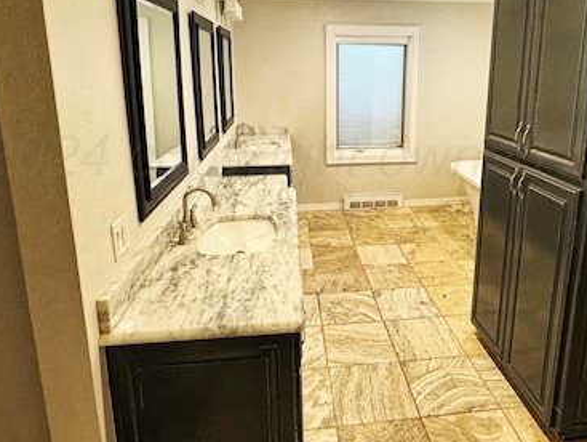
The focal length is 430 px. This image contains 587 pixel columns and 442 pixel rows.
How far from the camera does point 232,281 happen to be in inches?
62.9

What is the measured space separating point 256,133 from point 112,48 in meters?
3.23

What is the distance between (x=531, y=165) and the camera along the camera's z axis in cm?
179

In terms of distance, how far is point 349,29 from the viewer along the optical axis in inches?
167

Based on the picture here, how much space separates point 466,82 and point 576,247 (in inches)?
136

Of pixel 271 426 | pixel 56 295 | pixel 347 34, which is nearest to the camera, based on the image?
pixel 56 295

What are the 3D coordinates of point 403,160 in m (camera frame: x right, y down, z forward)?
(1.29, -0.71, 4.75)

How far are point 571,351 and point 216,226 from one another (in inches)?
66.1

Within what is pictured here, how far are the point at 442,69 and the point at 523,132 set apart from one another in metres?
2.98

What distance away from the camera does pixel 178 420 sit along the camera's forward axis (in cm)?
143

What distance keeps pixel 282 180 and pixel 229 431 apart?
1761 mm

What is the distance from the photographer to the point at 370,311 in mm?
2942

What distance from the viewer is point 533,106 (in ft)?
5.64

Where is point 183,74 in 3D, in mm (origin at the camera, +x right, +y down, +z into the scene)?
(-550, -758, 2176)

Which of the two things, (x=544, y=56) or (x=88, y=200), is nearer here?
(x=88, y=200)

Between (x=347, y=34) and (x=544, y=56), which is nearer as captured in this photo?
(x=544, y=56)

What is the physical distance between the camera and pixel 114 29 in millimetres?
1340

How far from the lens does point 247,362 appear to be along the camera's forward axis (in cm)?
137

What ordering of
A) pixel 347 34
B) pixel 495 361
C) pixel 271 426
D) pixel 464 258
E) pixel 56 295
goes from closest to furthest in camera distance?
pixel 56 295 < pixel 271 426 < pixel 495 361 < pixel 464 258 < pixel 347 34

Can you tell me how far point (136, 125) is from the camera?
1.50 metres

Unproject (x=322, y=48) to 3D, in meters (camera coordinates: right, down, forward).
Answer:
(0.32, -1.83, 4.30)

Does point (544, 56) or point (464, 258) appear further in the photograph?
point (464, 258)

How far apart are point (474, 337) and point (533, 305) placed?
765 millimetres
